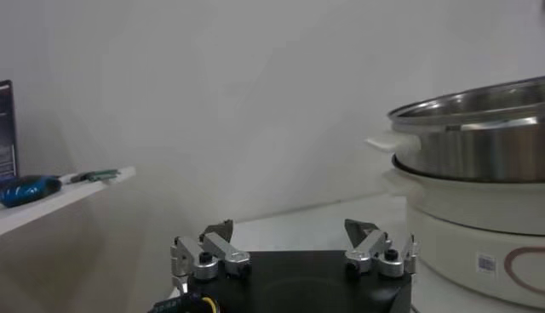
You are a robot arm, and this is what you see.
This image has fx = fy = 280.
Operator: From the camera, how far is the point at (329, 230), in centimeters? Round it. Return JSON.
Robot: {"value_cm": 57}
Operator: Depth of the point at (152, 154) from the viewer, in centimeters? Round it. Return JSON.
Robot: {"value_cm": 71}
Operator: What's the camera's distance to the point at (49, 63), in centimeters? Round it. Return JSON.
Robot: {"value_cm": 68}
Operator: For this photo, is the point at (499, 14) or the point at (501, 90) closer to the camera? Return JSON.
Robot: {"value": "point at (501, 90)"}
